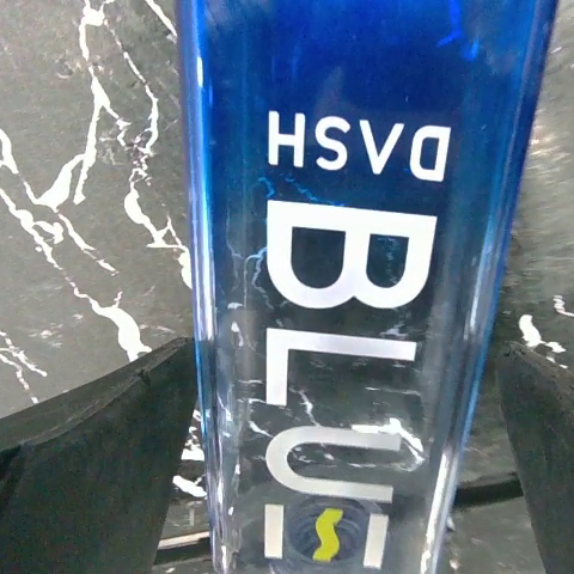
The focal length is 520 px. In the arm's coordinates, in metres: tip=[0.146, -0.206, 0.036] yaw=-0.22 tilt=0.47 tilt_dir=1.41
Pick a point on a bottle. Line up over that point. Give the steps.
Bottle: pixel (361, 98)
Where the gripper would land: (345, 353)
Offset right in the picture ≈ 0.005 m
Offset up in the picture ≈ 0.071 m
Picture right, in the arm's axes = (cos(yaw), sin(yaw)) = (cos(-0.22), sin(-0.22)) = (0.976, -0.218)
Picture up, in the arm's axes = (-sin(yaw), cos(yaw)) = (0.218, 0.976)
Move = offset right · picture right + offset up · picture up = 0.005 · (0.976, -0.218) + 0.071 · (0.218, 0.976) = (0.020, 0.068) m
Target = tip + move = (0.146, -0.206) + (0.020, 0.068) = (0.166, -0.138) m
Distance to move = √(0.020² + 0.068²) = 0.071 m
Lined up already (within 0.02 m)? 0.071 ≥ 0.02, so no
